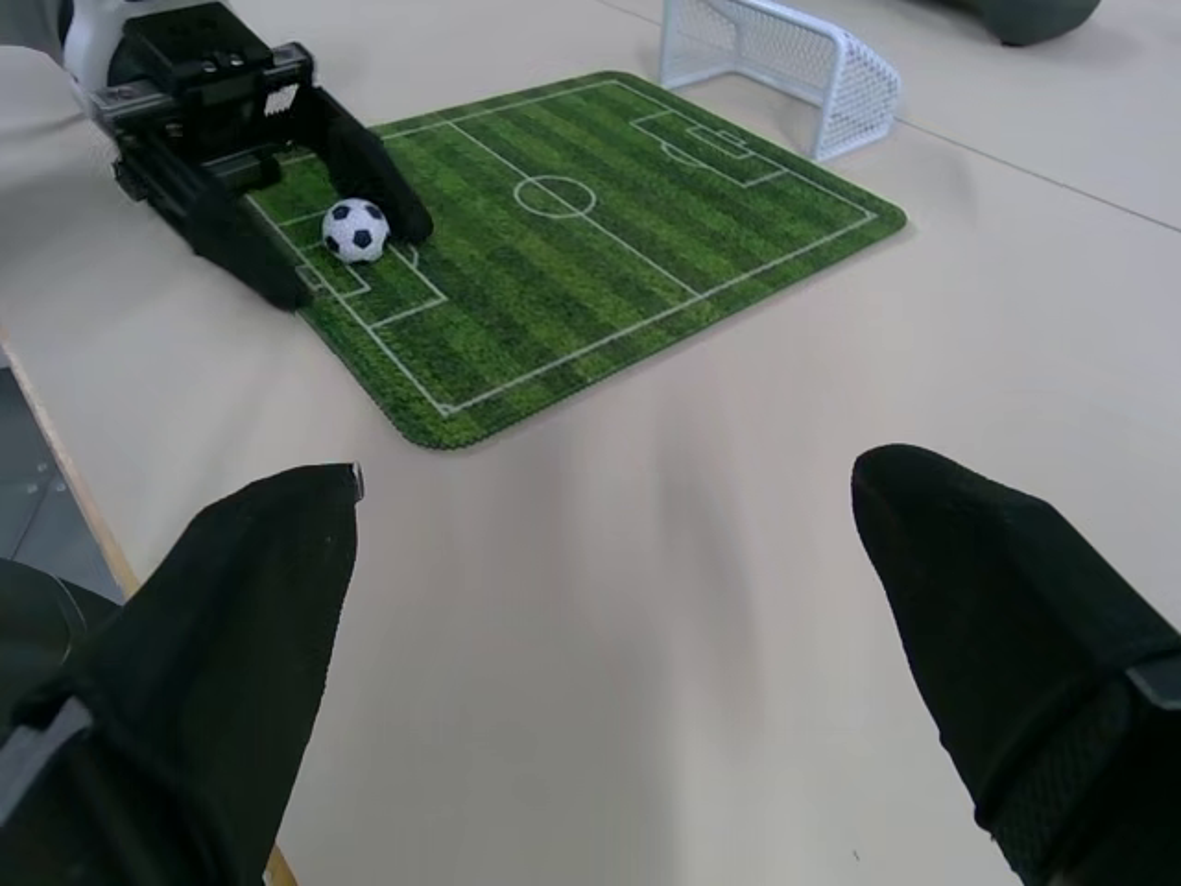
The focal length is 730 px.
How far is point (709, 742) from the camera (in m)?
0.149
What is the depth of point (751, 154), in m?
0.333
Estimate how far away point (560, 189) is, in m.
0.302
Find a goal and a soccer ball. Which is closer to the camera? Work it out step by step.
Goal: at (764, 41), depth ≈ 38.0 cm
Soccer ball: at (355, 222), depth ≈ 24.9 cm
Depths: 24.9 < 38.0
Closer to the camera: soccer ball
